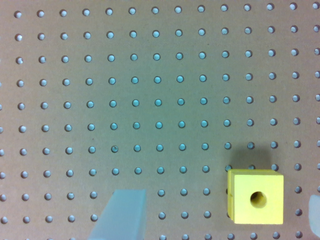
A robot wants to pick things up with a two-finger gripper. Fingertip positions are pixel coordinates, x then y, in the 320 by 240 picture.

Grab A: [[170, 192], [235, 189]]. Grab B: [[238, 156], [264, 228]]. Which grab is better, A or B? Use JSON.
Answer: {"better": "B", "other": "finger_hits_object"}

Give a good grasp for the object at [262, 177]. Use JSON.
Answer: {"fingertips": [[218, 192], [285, 193]]}

